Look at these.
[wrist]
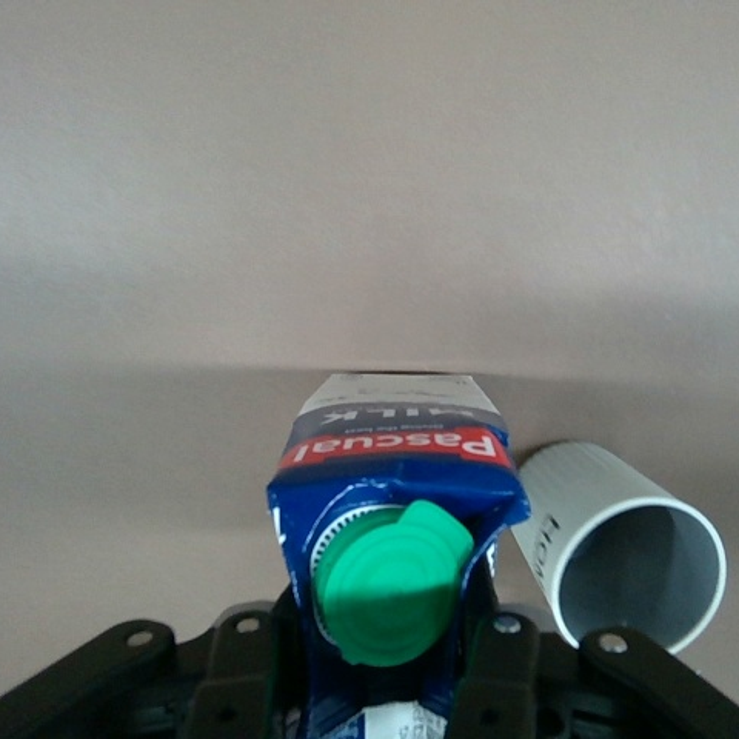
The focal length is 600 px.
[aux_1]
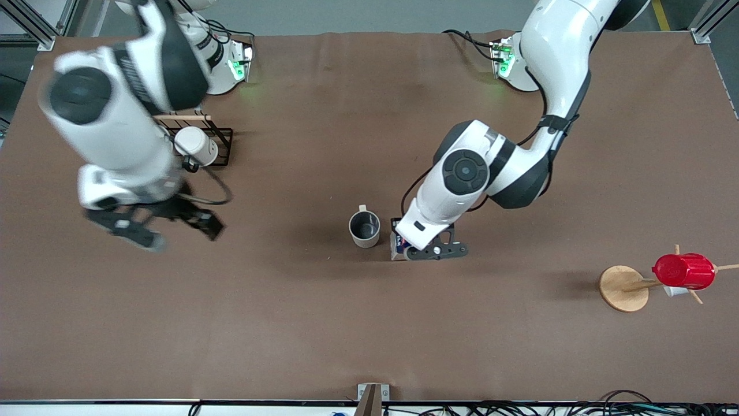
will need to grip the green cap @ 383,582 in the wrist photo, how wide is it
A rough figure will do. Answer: 3 centimeters
